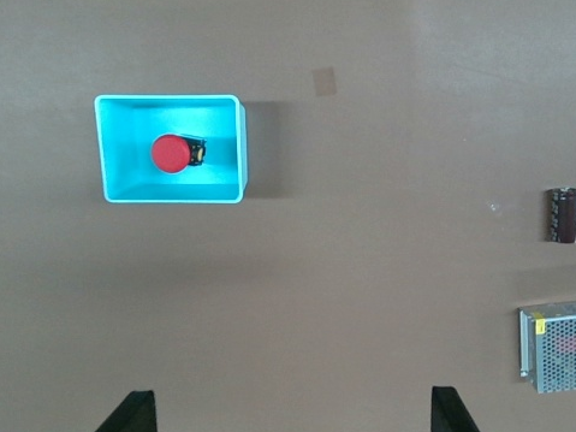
| the button located at [170, 154] depth from viewpoint | 48 cm |
| camera-nearest of pixel [527, 424] and the box located at [243, 147] | The box located at [243, 147] |
| camera depth of pixel [280, 360] | 61 cm |
